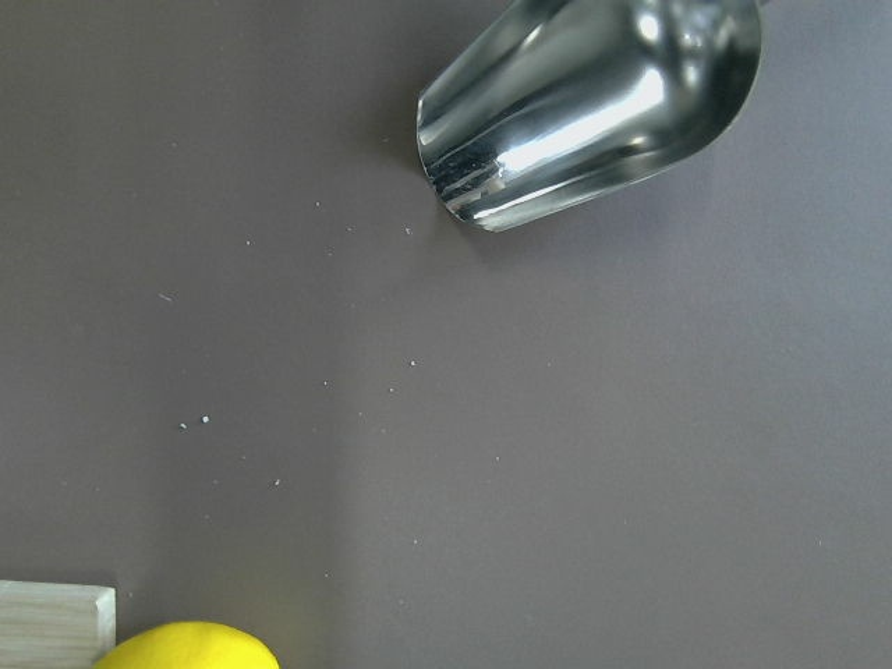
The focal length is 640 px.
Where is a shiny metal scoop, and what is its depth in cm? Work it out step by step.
Pixel: (577, 98)
Edges: (420, 148), (758, 24)
Apparent span = √((758 − 420)² + (148 − 24)²) = 360 px
Real span ≈ 14.7 cm
Distance from the camera = focal length × real span ÷ apparent span = 640 × 14.7 ÷ 360 = 26.1 cm
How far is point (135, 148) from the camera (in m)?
0.303
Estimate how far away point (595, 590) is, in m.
0.318
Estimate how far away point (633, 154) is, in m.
0.281
